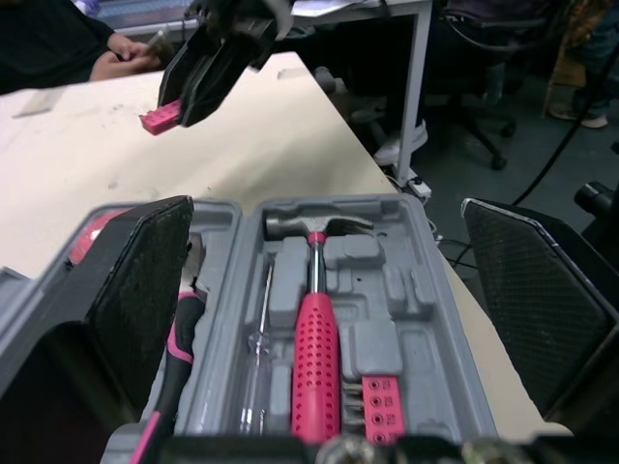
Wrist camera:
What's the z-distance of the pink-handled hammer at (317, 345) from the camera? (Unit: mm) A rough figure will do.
~183 mm

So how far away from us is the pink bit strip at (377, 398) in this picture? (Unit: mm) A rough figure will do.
~163 mm

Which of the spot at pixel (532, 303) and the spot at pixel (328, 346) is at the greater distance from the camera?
the spot at pixel (328, 346)

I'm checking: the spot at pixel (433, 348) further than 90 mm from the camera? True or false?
true

